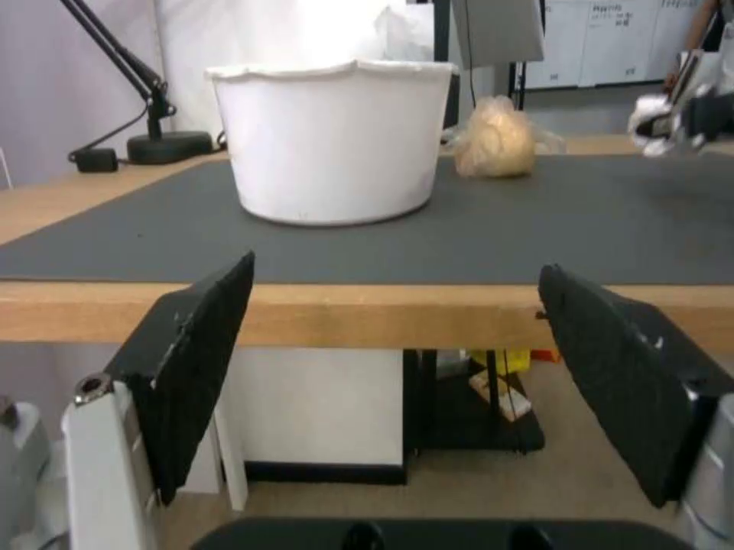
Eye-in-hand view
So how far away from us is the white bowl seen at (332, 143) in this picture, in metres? Roughly 0.279m
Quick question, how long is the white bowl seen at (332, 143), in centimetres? Roughly 18.4cm
